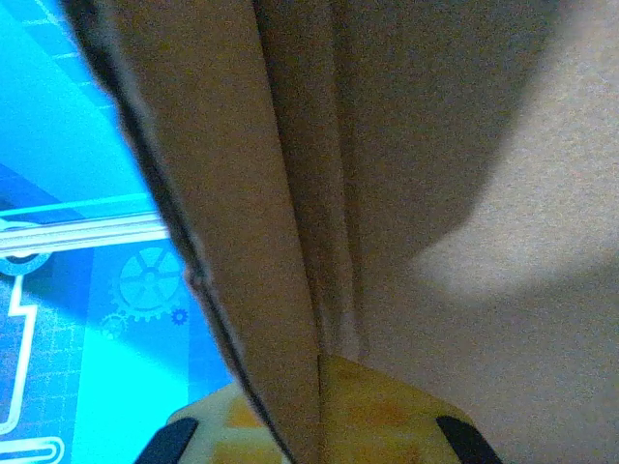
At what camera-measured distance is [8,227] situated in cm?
70.2

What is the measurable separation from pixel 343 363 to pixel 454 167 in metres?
0.06

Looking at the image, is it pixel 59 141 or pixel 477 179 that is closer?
pixel 477 179

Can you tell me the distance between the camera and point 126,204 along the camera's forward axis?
2.194ft

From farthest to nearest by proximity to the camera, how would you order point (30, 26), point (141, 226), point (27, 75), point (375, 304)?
point (141, 226) → point (27, 75) → point (30, 26) → point (375, 304)

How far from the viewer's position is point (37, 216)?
68.4cm

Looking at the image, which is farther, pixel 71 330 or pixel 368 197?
pixel 71 330

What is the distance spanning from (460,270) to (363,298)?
0.04 metres

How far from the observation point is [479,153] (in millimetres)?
105

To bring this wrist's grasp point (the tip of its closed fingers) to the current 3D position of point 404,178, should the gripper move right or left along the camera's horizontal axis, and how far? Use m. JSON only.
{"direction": "right", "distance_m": 0.026}

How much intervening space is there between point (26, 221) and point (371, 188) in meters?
0.81

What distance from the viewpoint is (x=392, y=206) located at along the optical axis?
11.6 cm

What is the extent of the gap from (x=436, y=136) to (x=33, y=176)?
650mm

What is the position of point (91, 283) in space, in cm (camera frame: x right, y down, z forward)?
(-40.7, 8.9, 69.6)

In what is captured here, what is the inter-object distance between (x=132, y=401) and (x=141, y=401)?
0.055 ft

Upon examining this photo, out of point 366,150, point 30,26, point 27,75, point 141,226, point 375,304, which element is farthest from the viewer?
point 141,226

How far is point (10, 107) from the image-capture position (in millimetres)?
433

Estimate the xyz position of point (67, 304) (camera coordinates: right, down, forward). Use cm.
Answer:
(-44.6, 12.5, 68.7)

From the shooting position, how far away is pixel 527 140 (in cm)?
10.1

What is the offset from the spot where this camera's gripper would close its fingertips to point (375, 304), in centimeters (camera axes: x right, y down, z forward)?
(2.2, -1.0, 4.5)

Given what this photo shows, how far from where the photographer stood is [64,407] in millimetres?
626

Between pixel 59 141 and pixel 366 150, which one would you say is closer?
pixel 366 150

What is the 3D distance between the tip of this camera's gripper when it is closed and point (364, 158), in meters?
0.06

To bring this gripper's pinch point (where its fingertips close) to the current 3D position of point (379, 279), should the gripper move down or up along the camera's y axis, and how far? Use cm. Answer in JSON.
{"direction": "up", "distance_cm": 1.9}

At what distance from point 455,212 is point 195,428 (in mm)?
93

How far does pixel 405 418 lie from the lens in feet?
0.21

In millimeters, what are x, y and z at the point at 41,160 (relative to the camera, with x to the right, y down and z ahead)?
(-383, -106, 531)
